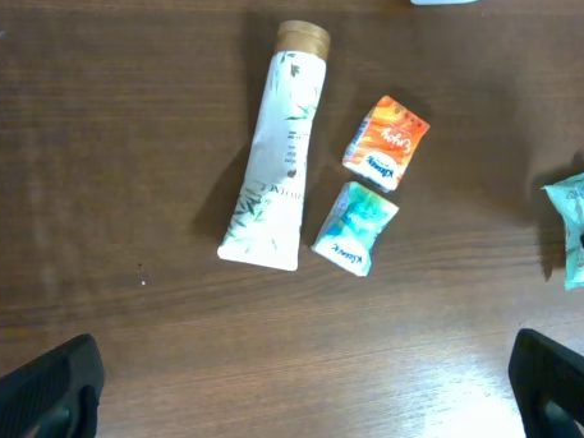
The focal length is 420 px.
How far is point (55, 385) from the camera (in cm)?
8.0
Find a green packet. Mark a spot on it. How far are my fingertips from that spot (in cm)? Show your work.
Where the fingertips would meet: at (304, 356), depth ≈ 9.5 cm
Green packet: at (363, 212), depth ≈ 36.6 cm
Ahead = object depth − fingertip depth = 36.6 − 9.5 = 27.1 cm
Right of the fingertips ≈ 4.9 cm
Down from the fingertips ≈ -3.1 cm
Total distance = √(ahead² + right² + down²) = √(27.1² + 4.9² + (-3.1)²) = 27.7 cm
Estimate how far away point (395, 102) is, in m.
0.388
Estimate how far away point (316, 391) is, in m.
0.385
